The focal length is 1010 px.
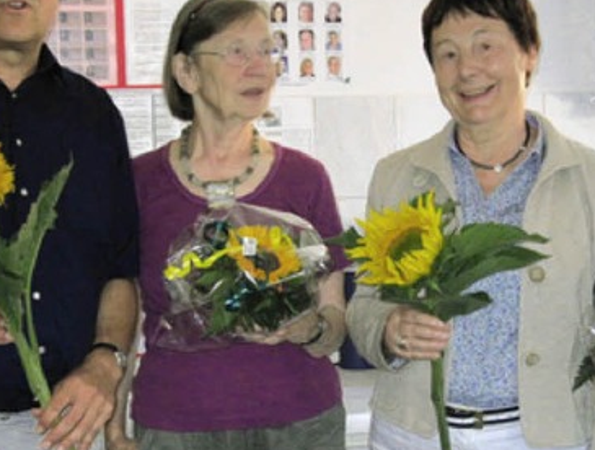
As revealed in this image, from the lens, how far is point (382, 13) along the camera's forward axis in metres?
2.68

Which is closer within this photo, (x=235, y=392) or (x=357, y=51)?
(x=235, y=392)

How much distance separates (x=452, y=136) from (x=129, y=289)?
0.60m

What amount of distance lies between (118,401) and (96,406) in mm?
201

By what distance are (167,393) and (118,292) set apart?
186mm

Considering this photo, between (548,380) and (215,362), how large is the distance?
54cm

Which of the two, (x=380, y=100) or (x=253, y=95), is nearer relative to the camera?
(x=253, y=95)

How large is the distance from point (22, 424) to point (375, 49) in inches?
59.0

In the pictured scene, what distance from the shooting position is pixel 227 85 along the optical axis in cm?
173

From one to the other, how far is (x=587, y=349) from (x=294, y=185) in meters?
0.58

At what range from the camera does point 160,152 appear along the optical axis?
1.82 metres

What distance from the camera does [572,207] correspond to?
1558 millimetres

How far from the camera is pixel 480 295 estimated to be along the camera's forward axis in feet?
4.58

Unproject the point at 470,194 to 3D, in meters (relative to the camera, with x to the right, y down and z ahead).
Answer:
(0.28, -0.05, 1.61)

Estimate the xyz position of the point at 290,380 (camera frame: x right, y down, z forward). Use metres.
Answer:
(-0.01, 0.26, 1.69)

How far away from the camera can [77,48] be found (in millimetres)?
2619

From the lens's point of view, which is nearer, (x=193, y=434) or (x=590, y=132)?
(x=193, y=434)

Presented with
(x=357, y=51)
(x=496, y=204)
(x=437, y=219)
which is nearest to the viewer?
(x=437, y=219)

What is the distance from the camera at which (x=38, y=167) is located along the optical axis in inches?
63.0

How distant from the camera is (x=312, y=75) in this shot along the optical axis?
8.77 feet

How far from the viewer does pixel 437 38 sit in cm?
162

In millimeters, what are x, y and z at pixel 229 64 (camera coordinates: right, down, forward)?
(-117, -277, 1746)

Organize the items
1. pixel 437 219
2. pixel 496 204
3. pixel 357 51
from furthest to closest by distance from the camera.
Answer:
1. pixel 357 51
2. pixel 496 204
3. pixel 437 219
